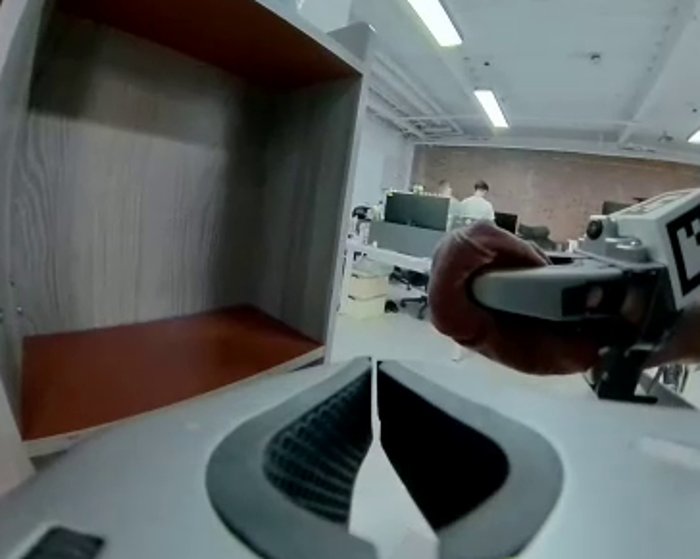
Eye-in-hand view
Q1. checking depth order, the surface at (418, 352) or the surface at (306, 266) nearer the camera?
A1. the surface at (306, 266)

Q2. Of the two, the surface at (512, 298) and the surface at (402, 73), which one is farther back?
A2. the surface at (402, 73)

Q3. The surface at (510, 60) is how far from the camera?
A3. about 93.0 in

